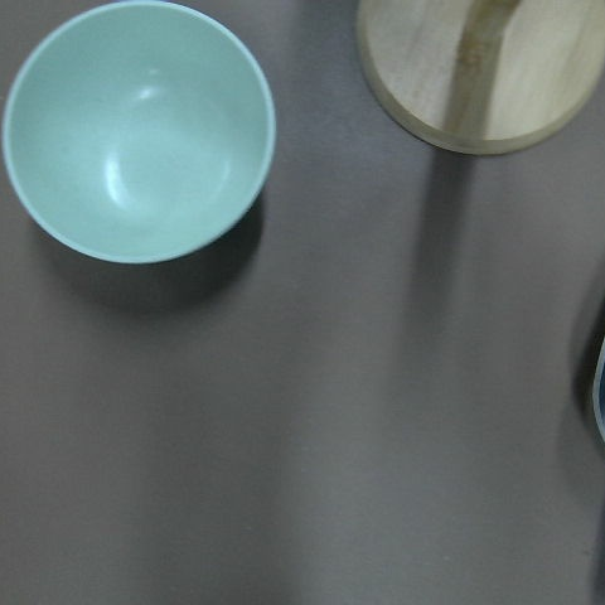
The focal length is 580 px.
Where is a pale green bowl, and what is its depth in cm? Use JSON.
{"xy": [138, 125], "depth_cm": 33.9}
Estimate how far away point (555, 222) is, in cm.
34.6
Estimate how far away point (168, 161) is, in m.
0.34
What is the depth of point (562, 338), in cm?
34.0
